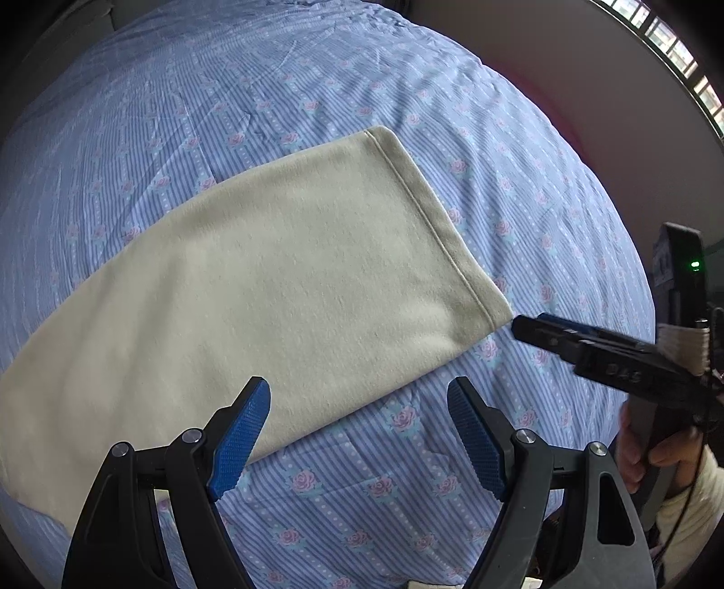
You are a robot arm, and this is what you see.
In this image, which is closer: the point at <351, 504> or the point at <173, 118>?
The point at <351, 504>
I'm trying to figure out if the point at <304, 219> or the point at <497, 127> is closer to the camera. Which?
The point at <304, 219>
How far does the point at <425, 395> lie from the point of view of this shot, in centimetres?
22.7 cm
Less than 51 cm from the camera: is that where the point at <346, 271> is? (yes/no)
Yes
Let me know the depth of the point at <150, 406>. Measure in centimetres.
19.4 cm
